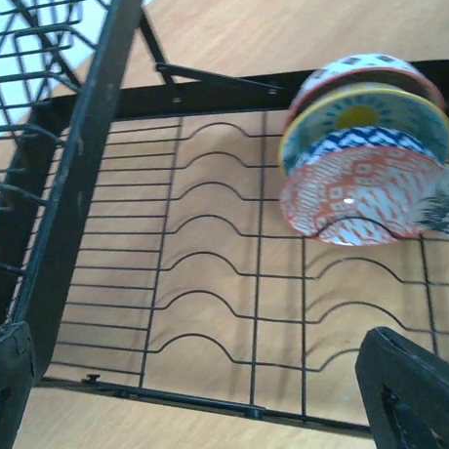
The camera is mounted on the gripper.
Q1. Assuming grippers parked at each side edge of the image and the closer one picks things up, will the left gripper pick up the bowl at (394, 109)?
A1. no

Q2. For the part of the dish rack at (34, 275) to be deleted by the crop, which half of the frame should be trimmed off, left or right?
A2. left

